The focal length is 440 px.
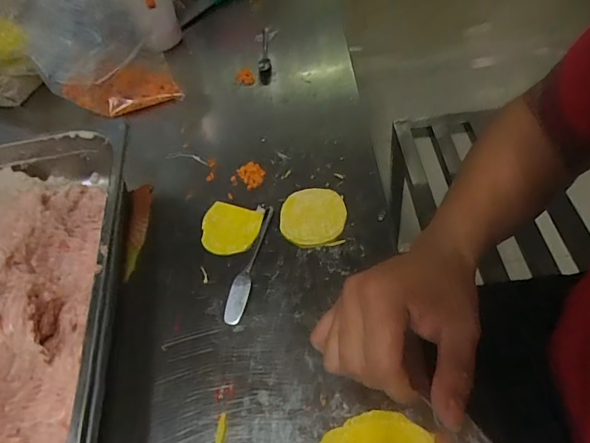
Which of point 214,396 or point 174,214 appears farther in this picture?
point 174,214

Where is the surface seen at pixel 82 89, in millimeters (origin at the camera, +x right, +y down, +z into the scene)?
(-285, -178, 612)

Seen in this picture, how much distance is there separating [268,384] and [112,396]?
0.129 meters

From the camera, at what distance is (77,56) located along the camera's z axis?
612mm

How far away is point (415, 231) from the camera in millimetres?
998

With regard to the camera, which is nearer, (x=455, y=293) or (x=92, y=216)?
(x=455, y=293)

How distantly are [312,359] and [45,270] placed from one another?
0.833 ft

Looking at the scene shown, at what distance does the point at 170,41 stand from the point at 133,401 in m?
0.604

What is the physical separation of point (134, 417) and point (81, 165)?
309 millimetres

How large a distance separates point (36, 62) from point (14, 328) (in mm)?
424

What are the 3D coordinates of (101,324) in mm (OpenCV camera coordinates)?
(-152, 81, 356)

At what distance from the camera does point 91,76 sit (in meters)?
0.641

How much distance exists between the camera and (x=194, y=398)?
37.6 centimetres

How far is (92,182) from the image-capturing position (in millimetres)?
546

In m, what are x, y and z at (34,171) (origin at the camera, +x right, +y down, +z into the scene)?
(-0.309, -0.059, 0.542)

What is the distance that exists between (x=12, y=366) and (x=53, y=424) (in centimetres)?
5.2

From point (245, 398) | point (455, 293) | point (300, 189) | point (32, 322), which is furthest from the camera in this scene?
point (300, 189)

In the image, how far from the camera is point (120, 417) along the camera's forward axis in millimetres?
366

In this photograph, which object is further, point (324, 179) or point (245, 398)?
point (324, 179)

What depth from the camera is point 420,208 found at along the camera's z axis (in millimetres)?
994

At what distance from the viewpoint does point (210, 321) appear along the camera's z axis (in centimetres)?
41.9

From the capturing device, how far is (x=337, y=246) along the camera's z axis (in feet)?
1.495

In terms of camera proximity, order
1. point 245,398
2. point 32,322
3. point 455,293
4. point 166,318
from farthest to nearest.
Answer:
1. point 166,318
2. point 245,398
3. point 32,322
4. point 455,293
